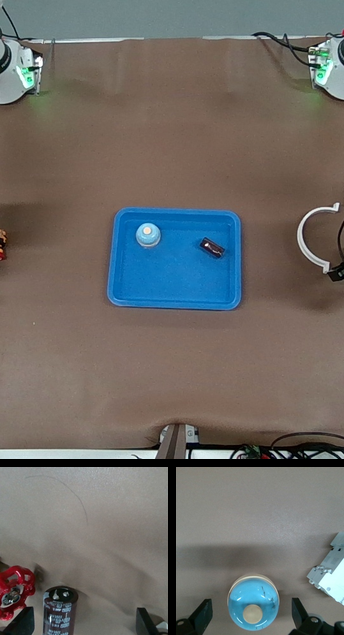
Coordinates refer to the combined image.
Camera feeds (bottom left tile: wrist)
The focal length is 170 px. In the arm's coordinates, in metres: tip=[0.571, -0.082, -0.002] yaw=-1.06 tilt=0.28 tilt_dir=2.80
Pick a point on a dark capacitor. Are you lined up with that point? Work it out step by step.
Dark capacitor: at (60, 621)
Where the gripper would land: (86, 613)
Offset right in the picture ~ -0.014 m
Offset up in the picture ~ 0.009 m (measured in the arm's xy plane; from this camera angle, the point appears below the landing spot)
Picture right, in the arm's axes = (cos(yaw), sin(yaw)) = (cos(-1.06), sin(-1.06)) = (0.489, -0.872)
Picture up, in the arm's axes = (-sin(yaw), cos(yaw)) = (0.872, 0.489)
Move = offset right * picture right + offset up * picture up = -0.014 * (0.489, -0.872) + 0.009 * (0.872, 0.489) = (0.001, 0.017) m
New position = tip + move = (0.571, -0.082) + (0.001, 0.017) = (0.572, -0.065) m
Length of the move = sqrt(0.001**2 + 0.017**2) = 0.017 m
Lined up (within 0.02 m)? 0.017 < 0.02, so yes
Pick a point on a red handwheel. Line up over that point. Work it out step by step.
Red handwheel: at (5, 591)
Where the gripper would land: (86, 613)
Offset right in the picture ~ -0.052 m
Offset up in the picture ~ 0.040 m
Picture right, in the arm's axes = (cos(yaw), sin(yaw)) = (cos(-1.06), sin(-1.06)) = (0.489, -0.872)
Picture up, in the arm's axes = (-sin(yaw), cos(yaw)) = (0.872, 0.489)
Move = offset right * picture right + offset up * picture up = -0.052 * (0.489, -0.872) + 0.040 * (0.872, 0.489) = (0.009, 0.065) m
New position = tip + move = (0.571, -0.082) + (0.009, 0.065) = (0.580, -0.017) m
Length of the move = sqrt(0.009**2 + 0.065**2) = 0.066 m
Lined up before moving (within 0.02 m)? 0.066 >= 0.02, so no
